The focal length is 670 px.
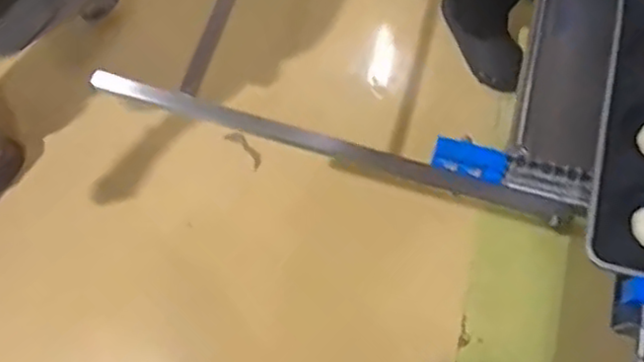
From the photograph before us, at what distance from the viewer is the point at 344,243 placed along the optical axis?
1.528 metres

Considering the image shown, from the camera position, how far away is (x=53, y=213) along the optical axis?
5.115 feet

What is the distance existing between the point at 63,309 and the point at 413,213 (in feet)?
2.603

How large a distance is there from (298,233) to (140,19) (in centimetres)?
75.0

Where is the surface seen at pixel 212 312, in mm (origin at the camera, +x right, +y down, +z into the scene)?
(-237, 285, 1540)

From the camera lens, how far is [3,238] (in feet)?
5.088

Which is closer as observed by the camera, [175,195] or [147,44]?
[175,195]

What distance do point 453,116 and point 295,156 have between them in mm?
391

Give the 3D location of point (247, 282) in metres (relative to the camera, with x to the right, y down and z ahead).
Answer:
(-0.163, 0.223, 1.545)

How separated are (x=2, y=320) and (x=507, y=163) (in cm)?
120.5

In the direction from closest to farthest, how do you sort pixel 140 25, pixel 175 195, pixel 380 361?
pixel 380 361, pixel 175 195, pixel 140 25

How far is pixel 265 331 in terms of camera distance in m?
1.515

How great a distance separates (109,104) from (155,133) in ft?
0.405

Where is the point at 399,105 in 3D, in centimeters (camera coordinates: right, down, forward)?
(19.2, -18.6, 162.6)

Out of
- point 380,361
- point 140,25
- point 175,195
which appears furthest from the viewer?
point 140,25

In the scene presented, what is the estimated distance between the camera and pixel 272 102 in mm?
1586

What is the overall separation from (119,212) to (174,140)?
0.659 ft

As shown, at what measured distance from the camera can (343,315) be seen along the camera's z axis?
1.485m

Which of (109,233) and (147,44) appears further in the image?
(147,44)

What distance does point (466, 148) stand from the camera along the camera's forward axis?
82.3cm

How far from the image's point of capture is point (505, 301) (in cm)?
140.5

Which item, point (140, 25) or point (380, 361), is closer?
point (380, 361)

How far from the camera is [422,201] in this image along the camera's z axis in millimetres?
1513
